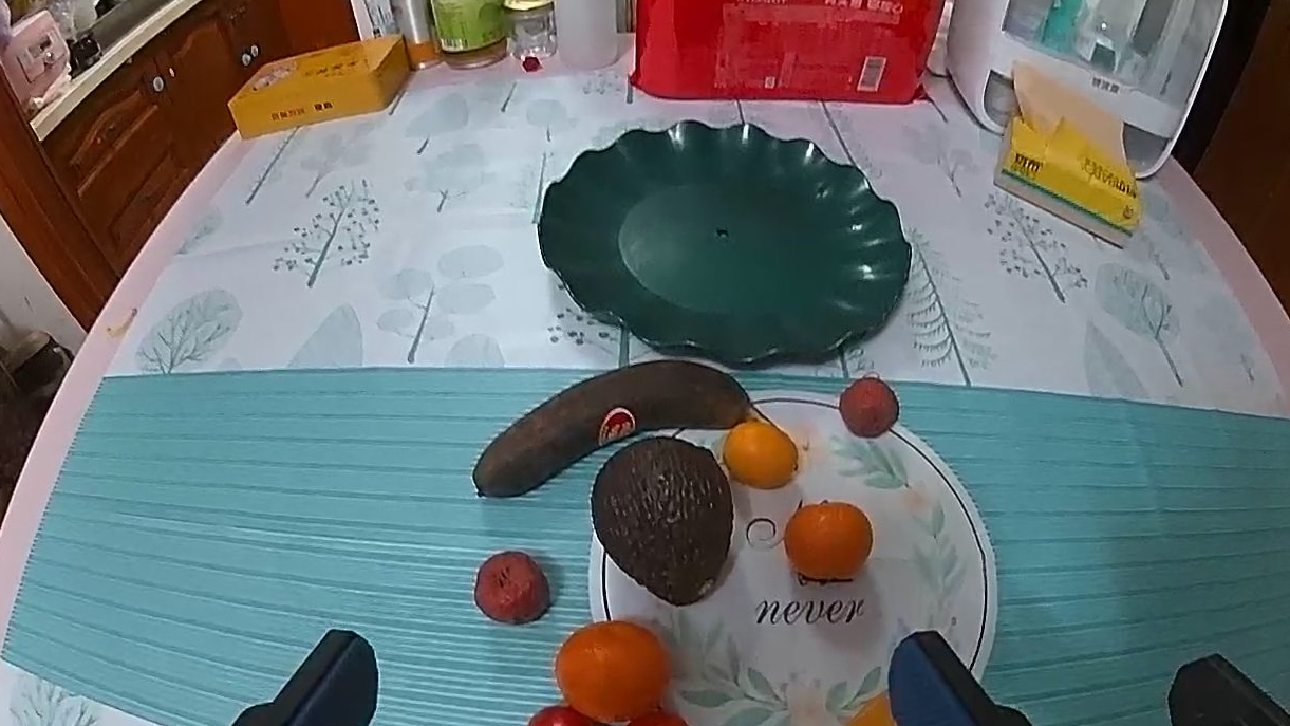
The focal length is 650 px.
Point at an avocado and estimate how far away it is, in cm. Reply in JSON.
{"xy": [661, 502], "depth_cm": 25.8}
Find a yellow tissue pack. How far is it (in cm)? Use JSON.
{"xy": [1054, 164], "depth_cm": 41.8}
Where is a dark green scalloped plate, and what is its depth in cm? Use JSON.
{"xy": [726, 245], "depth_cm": 41.1}
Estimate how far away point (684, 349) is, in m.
0.370
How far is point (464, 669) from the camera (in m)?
0.278
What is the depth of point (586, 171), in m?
0.434
